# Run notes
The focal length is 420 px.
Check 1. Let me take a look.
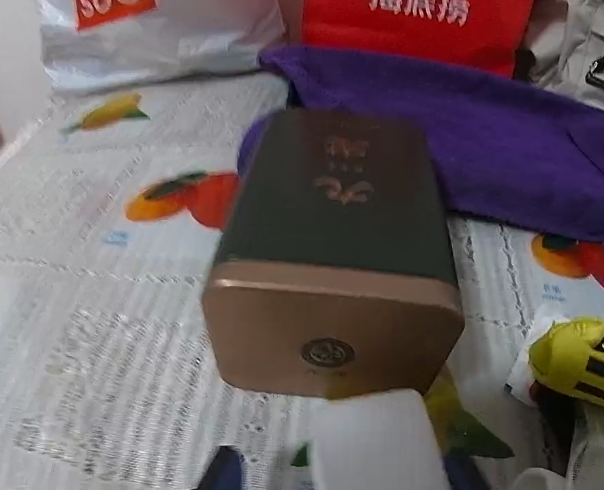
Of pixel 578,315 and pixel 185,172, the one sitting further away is pixel 185,172.
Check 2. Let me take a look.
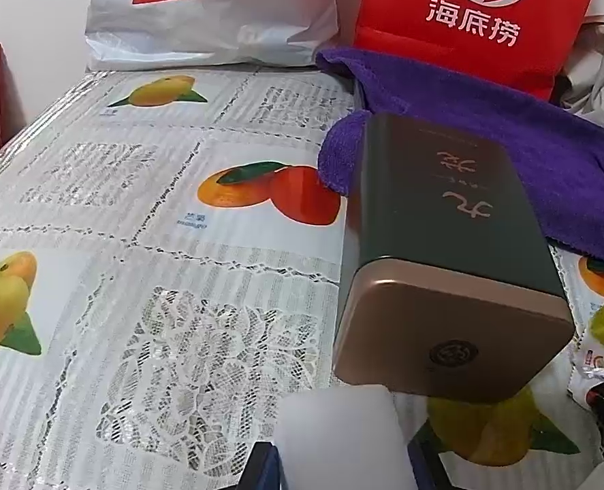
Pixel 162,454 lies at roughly 12.8 centimetres from the camera.
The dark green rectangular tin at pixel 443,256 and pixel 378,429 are 6.0 centimetres apart.
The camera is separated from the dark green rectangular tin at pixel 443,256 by 12.9 centimetres.
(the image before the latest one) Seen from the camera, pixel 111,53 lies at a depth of 34.6 centimetres.
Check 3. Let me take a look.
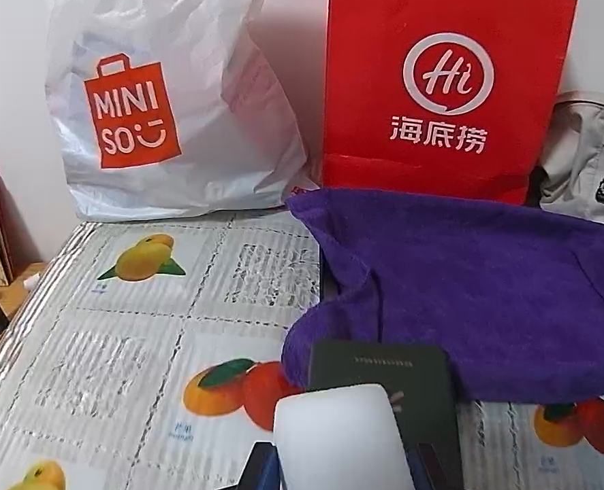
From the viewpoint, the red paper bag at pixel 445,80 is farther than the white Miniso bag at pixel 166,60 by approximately 6.5 centimetres.
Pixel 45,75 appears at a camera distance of 34.1 centimetres.
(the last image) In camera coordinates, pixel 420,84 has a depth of 37.0 centimetres.
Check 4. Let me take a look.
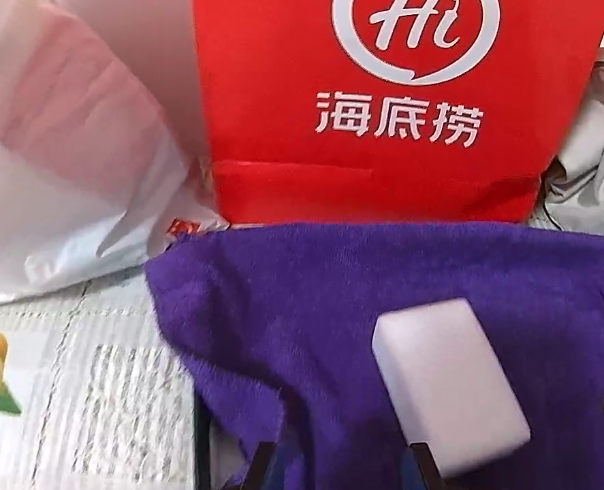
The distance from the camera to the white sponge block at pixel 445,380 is 17.0 centimetres.
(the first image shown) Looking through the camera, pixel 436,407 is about 15.3 centimetres away.
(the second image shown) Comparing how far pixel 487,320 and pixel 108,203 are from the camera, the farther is pixel 108,203.
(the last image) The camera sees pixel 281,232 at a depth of 23.7 centimetres.
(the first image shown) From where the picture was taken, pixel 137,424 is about 14.2 centimetres away.
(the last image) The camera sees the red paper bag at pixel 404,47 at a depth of 20.1 centimetres.
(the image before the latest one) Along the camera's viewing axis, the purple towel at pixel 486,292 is 34.0 centimetres out.
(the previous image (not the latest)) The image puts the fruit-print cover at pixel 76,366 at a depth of 28.0 centimetres.
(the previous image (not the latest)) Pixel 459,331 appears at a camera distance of 29.9 centimetres.
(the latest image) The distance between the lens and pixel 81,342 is 22.3 centimetres.
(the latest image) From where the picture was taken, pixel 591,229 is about 28.0 centimetres away.
